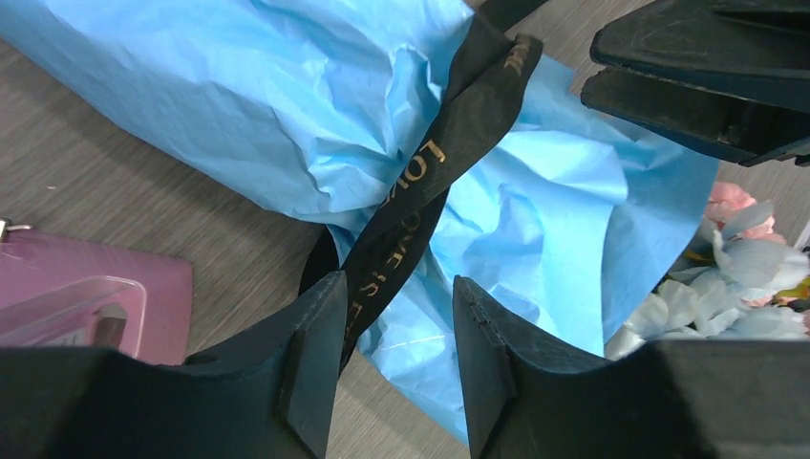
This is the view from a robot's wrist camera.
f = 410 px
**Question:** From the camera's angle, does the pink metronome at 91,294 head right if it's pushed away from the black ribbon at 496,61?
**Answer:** no

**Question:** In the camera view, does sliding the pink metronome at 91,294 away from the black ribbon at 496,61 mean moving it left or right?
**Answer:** left

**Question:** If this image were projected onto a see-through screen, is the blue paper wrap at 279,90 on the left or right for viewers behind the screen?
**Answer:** right

